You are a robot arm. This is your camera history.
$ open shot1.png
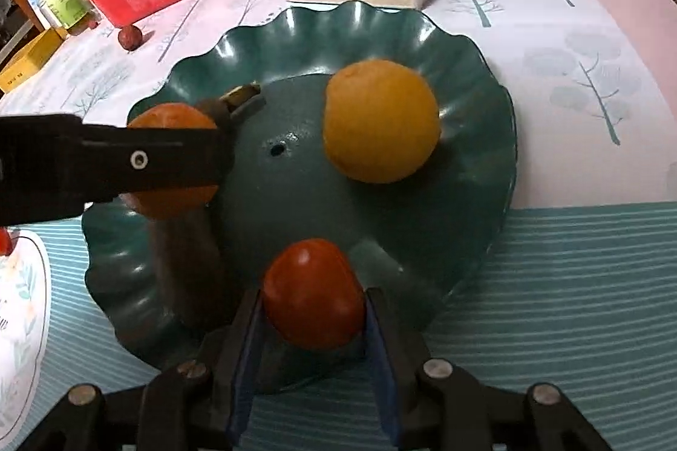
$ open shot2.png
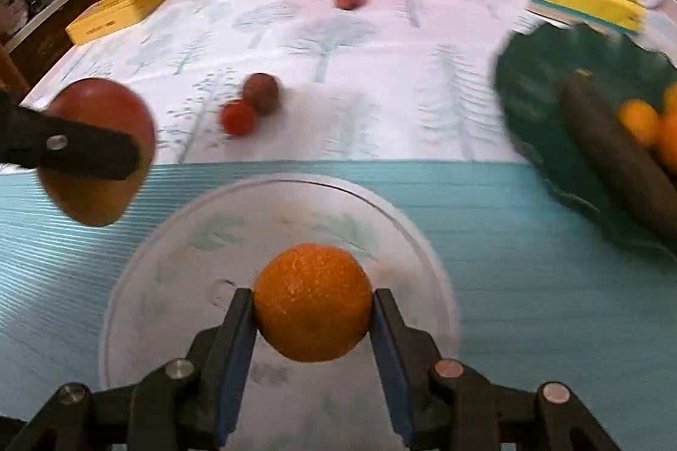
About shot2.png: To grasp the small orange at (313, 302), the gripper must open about 1.5 inches.
